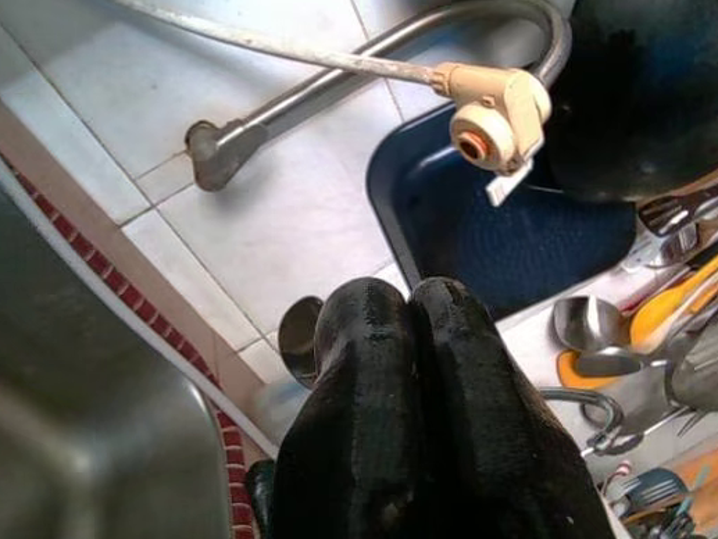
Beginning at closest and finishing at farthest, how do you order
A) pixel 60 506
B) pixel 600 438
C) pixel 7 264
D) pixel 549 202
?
pixel 7 264 → pixel 60 506 → pixel 549 202 → pixel 600 438

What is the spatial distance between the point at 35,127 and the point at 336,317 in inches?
17.83

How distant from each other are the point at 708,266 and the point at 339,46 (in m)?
0.558

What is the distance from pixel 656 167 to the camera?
0.449 metres

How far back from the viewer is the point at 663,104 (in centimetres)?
40.2

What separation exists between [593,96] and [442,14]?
0.448 feet

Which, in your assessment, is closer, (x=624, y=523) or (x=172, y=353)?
(x=172, y=353)

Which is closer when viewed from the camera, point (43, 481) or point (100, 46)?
point (100, 46)

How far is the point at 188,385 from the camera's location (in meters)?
0.497

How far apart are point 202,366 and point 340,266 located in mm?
181

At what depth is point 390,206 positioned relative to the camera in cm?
55.1

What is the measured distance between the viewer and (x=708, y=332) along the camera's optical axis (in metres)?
0.794

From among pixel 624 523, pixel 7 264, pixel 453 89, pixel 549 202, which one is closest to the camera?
pixel 453 89

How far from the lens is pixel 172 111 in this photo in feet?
1.527

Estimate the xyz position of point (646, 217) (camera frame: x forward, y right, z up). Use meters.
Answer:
(0.604, 0.315, 0.057)

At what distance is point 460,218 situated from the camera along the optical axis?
551mm

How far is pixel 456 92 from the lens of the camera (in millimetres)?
332

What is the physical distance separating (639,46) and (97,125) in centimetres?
41.4

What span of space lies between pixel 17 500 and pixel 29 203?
24.5 centimetres

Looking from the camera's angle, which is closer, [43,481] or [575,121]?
[575,121]

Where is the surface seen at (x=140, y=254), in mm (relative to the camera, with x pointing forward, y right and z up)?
(521, -204, 13)

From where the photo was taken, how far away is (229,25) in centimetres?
44.1

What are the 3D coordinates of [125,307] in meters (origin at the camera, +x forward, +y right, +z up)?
(0.446, -0.187, -0.031)
